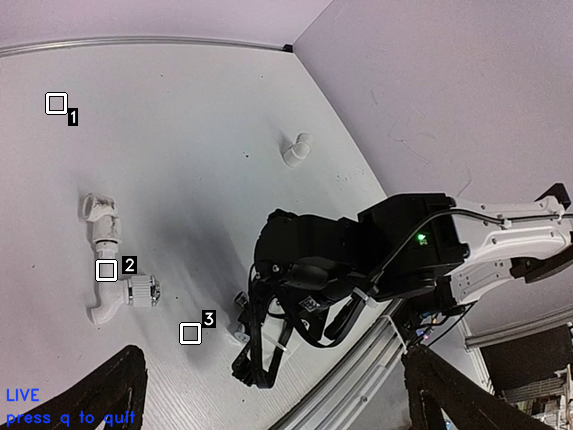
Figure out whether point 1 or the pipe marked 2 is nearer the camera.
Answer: the pipe marked 2
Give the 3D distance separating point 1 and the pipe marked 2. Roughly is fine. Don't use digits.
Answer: twenty-eight centimetres
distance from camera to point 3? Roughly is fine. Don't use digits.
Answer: thirty-six centimetres
